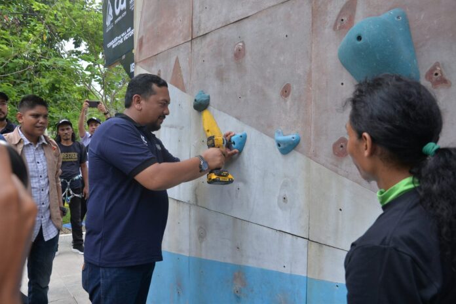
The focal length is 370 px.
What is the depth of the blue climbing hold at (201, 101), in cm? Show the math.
Opposite edges: (200, 90), (200, 112)
Real size ≈ 15.7 cm
Size in the image = 112 − 90 = 22 px
Distance = focal length × real size ÷ size in the image = 370 × 15.7 ÷ 22 = 264.0 cm
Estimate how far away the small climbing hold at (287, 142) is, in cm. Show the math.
Opposite edges: (274, 139), (300, 139)
Real size ≈ 14.1 cm
Size in the image = 300 − 274 = 26 px
Distance = focal length × real size ÷ size in the image = 370 × 14.1 ÷ 26 = 200.7 cm
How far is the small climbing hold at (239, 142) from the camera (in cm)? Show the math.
Opposite edges: (239, 132), (239, 152)
Real size ≈ 12.6 cm
Size in the image = 152 − 132 = 20 px
Distance = focal length × real size ÷ size in the image = 370 × 12.6 ÷ 20 = 233.1 cm
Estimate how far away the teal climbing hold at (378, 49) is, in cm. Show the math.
Opposite edges: (337, 52), (415, 52)
Real size ≈ 31.4 cm
Size in the image = 415 − 337 = 78 px
Distance = focal length × real size ÷ size in the image = 370 × 31.4 ÷ 78 = 148.9 cm
